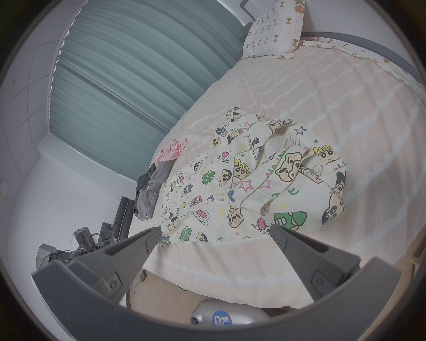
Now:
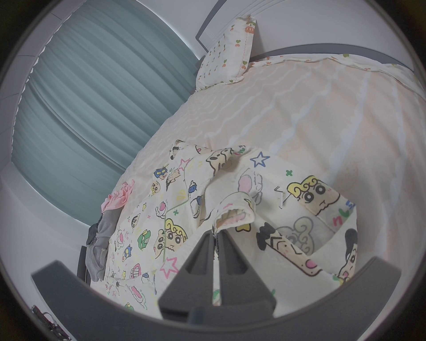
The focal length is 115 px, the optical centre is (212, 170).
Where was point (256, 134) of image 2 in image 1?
[301, 113]
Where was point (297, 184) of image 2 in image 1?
[319, 148]
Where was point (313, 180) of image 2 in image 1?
[328, 147]
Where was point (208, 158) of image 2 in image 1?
[268, 124]
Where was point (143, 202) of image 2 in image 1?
[206, 152]
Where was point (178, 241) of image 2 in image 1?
[242, 172]
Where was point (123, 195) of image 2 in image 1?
[177, 149]
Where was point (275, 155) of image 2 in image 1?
[310, 130]
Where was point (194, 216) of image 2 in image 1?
[255, 158]
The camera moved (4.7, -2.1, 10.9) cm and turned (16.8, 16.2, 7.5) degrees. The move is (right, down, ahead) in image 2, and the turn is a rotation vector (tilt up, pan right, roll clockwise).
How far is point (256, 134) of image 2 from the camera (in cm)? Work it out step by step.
In image 1: (301, 113)
Lens distortion: too large to triangulate
Depth by eye ≈ 17.5 cm
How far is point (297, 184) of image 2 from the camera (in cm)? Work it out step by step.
In image 1: (319, 148)
Lens distortion: too large to triangulate
Depth by eye ≈ 10.0 cm
